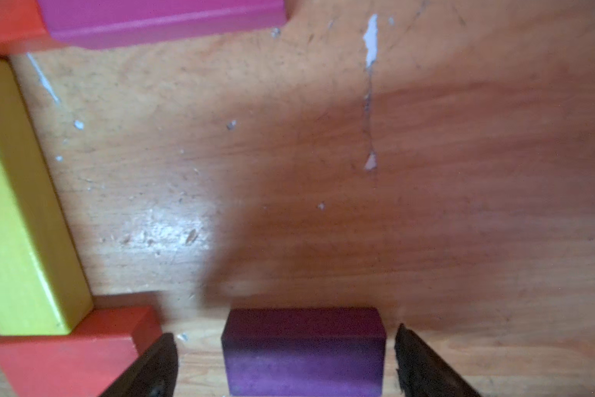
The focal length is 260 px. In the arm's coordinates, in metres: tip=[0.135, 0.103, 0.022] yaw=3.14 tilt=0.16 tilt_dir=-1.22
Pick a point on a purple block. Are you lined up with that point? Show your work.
Purple block: pixel (303, 357)
Spot straight below the gripper: (289, 346)
Gap right in the picture ~ 0.005 m
Gap up in the picture ~ -0.001 m
Picture right, in the arm's axes = (cos(yaw), sin(yaw)) = (cos(3.14), sin(3.14)) = (-1.000, 0.002)
Picture up, in the arm's axes = (-sin(yaw), cos(yaw)) = (-0.002, -1.000)
Move = gap right * picture right + gap up * picture up = 0.005 * (-1.000, 0.002) + (-0.001) * (-0.002, -1.000) = (-0.005, 0.001) m
Target = tip + move = (0.135, 0.103) + (-0.005, 0.001) = (0.130, 0.104) m
Length of the move = sqrt((-0.005)**2 + 0.001**2) = 0.005 m
Lined up (within 0.02 m)? 0.005 < 0.02, so yes
